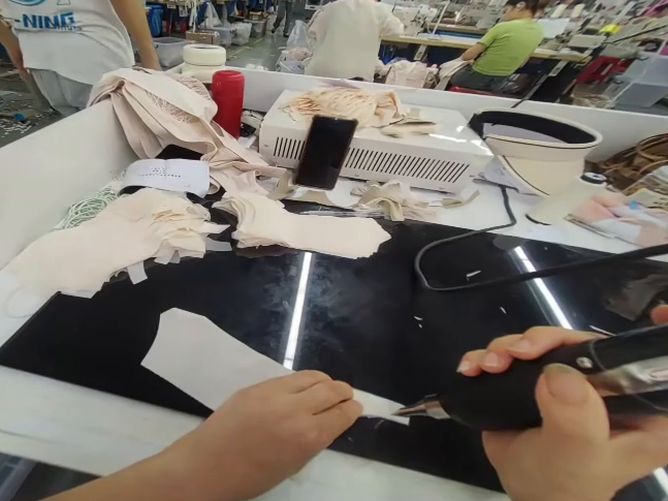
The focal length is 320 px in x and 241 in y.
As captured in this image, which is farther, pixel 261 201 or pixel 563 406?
pixel 261 201

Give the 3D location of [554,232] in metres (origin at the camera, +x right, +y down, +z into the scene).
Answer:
(0.362, -0.047, 0.677)

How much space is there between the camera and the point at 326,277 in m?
0.421

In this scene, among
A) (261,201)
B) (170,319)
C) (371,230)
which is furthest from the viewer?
(371,230)

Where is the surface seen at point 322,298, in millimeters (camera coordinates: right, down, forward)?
(-17, 74, 393)

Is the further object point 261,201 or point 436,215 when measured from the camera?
point 436,215

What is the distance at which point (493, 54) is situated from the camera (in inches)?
93.05

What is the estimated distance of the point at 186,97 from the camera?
473mm

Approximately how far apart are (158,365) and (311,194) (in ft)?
1.365

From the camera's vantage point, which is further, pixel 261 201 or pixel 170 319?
pixel 261 201

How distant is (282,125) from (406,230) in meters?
0.313

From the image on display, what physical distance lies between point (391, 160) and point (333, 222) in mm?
218

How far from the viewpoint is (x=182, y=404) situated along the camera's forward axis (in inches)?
10.28

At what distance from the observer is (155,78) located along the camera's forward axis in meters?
0.440

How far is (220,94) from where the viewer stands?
0.564 meters

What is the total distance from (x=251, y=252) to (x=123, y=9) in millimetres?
958

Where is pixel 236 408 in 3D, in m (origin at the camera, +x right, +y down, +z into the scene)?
(-0.074, 0.157, 0.240)

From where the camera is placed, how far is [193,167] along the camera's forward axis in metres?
0.462

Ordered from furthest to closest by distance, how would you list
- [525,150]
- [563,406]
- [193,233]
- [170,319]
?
1. [525,150]
2. [193,233]
3. [170,319]
4. [563,406]

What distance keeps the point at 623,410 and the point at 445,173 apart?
1.715 ft

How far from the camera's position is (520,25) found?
2.247 metres

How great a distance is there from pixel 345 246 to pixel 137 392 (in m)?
0.328

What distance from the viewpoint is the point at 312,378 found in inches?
10.71
